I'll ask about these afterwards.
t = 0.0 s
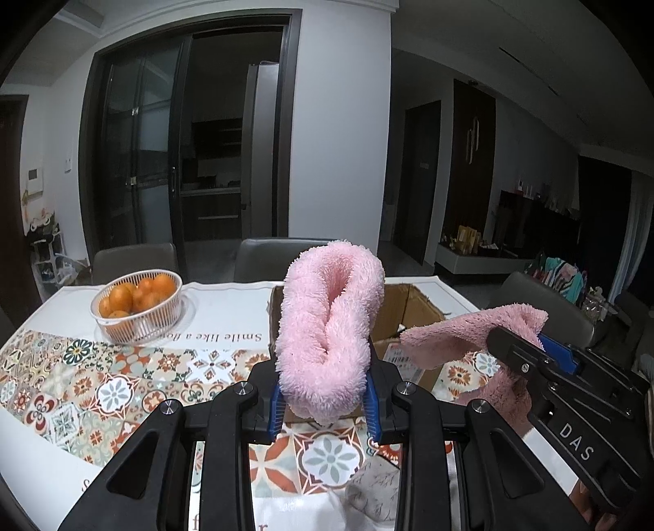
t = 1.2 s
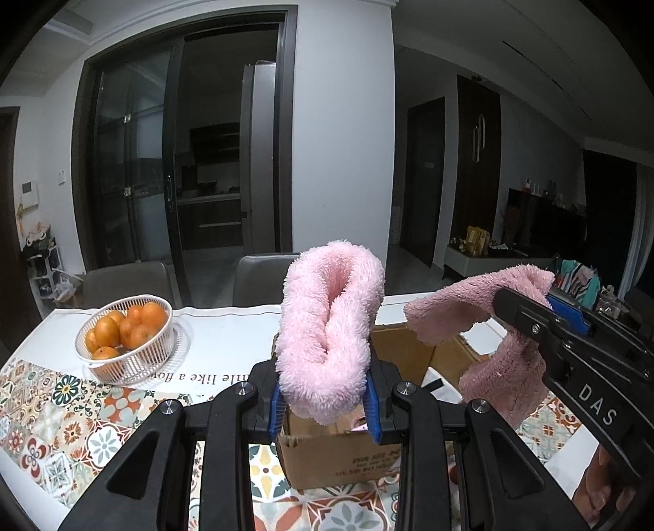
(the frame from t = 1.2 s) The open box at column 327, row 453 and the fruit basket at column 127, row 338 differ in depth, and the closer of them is the open box.
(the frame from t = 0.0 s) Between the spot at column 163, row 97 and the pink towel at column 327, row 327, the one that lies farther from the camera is the spot at column 163, row 97.
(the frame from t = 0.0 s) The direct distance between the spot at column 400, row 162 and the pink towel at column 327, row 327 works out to 3.81 metres.
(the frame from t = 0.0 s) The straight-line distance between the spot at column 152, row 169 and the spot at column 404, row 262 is 2.81 metres.
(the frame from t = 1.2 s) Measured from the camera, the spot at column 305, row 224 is 1.37 metres away.
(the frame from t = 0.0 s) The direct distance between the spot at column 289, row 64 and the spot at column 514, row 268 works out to 3.01 metres.
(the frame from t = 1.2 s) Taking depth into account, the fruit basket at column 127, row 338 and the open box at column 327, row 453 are 0.46 metres apart.
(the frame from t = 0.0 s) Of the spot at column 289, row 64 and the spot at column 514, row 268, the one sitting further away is the spot at column 514, row 268.
